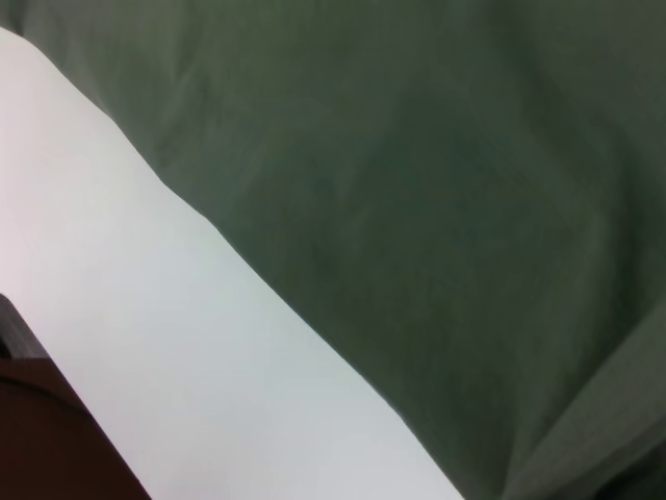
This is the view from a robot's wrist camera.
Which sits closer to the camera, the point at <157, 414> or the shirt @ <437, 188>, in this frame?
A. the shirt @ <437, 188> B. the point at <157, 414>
A.
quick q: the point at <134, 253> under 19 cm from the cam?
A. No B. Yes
A.
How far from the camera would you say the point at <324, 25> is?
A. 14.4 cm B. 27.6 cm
B.
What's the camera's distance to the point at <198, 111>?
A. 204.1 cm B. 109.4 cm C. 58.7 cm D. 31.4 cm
D.
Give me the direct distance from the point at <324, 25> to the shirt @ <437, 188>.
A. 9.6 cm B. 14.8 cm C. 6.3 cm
A.
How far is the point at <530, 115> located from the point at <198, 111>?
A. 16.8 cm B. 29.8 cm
A.
